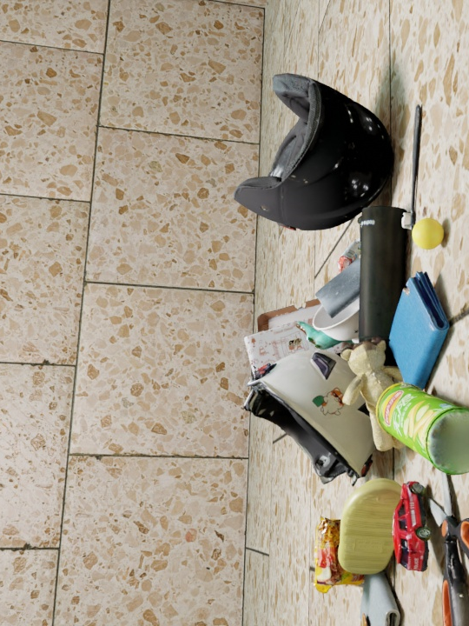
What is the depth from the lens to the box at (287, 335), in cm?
145.2
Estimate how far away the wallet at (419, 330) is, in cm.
103.5
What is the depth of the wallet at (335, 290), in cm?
126.2
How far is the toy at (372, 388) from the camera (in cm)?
110.0
